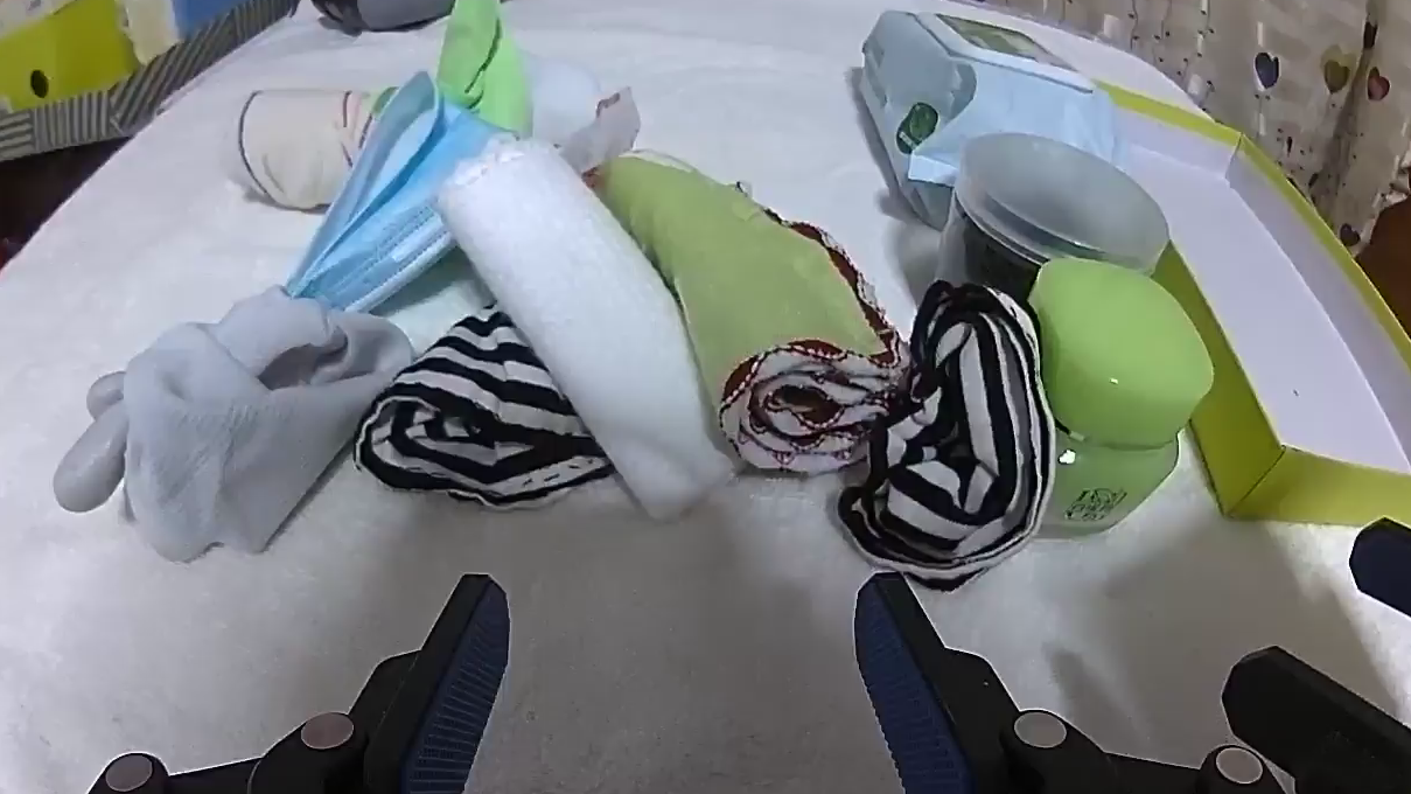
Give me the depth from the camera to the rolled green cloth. ~15.8cm
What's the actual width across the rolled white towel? ~3.5cm
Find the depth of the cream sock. ~23.9cm
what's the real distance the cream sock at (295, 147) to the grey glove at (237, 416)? ~15.0cm
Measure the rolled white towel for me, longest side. ~10.0cm
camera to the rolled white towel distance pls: ~16.5cm
